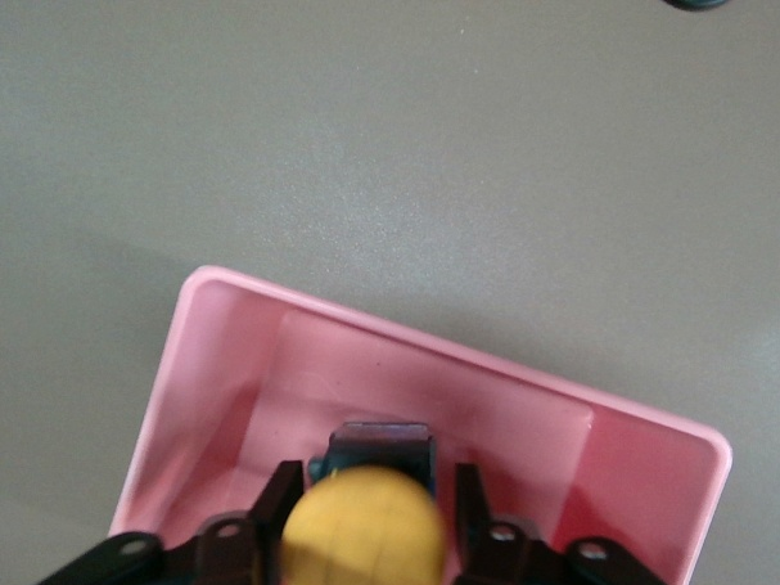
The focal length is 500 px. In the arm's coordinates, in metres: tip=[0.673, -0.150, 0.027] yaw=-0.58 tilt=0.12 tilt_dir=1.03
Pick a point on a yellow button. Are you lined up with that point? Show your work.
Yellow button: at (365, 540)
Spot straight below the gripper: (381, 491)
Offset right in the image ≈ 0.000 m
Offset up in the image ≈ 0.006 m, ignoring height (the point only appears below the landing spot because of the viewpoint)
Image right, in the arm's axes = (cos(yaw), sin(yaw)) = (cos(-0.58), sin(-0.58)) = (0.836, -0.548)
Image up, in the arm's axes = (-sin(yaw), cos(yaw)) = (0.548, 0.836)
Move = offset right × image right + offset up × image up = 0.000 × (0.836, -0.548) + 0.006 × (0.548, 0.836) = (0.003, 0.005) m
Goal = tip + move = (0.673, -0.150) + (0.003, 0.005) = (0.676, -0.145) m
Distance to move = √(0.003² + 0.005²) = 0.006 m
Lined up (within 0.02 m)? 0.006 < 0.02, so yes
